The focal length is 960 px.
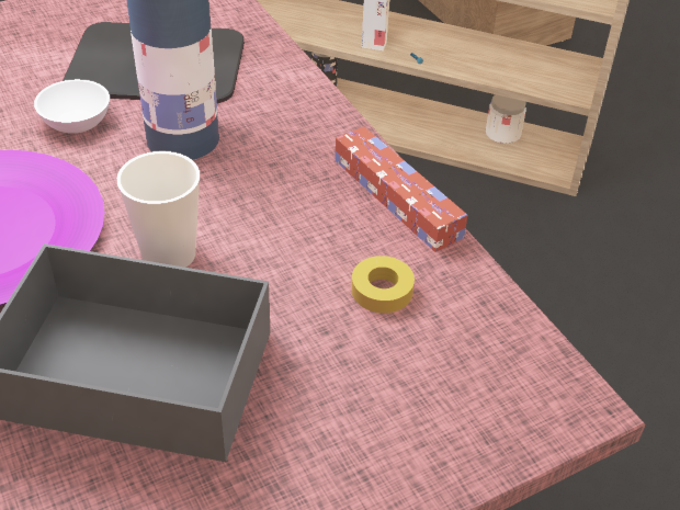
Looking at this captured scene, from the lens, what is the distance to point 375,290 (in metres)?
0.983

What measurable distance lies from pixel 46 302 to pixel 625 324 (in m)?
1.248

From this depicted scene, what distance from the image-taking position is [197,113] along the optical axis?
3.658 ft

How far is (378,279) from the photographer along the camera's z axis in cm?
102.0

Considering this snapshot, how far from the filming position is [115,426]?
33.40 inches

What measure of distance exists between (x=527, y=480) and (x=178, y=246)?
0.418m

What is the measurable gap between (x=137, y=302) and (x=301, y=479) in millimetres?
257

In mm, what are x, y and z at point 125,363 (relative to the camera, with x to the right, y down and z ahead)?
(-205, 104, 926)

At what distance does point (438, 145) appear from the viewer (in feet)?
7.324

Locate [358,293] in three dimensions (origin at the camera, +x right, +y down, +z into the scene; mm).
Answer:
(19, 39, 985)

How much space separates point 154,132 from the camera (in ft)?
3.720

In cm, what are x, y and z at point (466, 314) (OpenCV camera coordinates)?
(13.1, 6.1, 98.8)

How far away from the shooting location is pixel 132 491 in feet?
2.722

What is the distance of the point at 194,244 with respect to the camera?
1.018 meters

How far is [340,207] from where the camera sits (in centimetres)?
110.1

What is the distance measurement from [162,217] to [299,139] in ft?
0.945
